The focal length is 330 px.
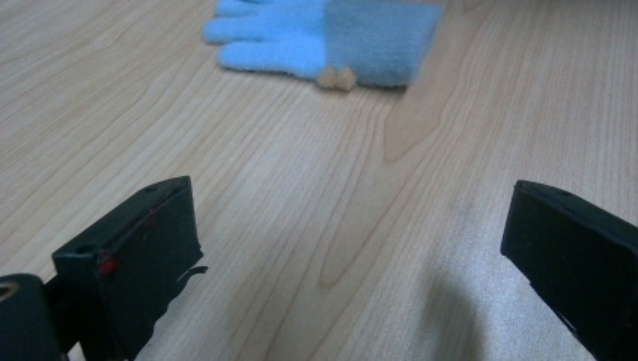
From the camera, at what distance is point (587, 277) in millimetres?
66

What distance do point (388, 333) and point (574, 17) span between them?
21.3 centimetres

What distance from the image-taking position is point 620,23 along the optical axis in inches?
7.35

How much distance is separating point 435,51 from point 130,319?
0.597 ft

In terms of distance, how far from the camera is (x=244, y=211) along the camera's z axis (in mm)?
129

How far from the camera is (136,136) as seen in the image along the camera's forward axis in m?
0.15

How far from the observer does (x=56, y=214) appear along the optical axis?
5.17 inches

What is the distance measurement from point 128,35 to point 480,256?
22.6cm

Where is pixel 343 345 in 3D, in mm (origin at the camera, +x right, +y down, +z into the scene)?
(8, 51, 101)

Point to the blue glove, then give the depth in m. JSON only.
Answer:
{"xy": [324, 38], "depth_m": 0.167}

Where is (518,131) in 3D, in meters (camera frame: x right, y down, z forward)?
(0.089, -0.022, 0.146)

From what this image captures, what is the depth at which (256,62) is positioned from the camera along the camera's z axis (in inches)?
6.70

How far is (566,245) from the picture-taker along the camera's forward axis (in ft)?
0.23

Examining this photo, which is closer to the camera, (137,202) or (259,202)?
(137,202)

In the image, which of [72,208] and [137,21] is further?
[137,21]

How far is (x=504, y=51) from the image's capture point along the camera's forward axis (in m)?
0.18

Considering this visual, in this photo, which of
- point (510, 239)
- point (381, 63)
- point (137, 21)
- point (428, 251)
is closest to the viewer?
point (510, 239)

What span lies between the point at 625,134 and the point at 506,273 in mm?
93
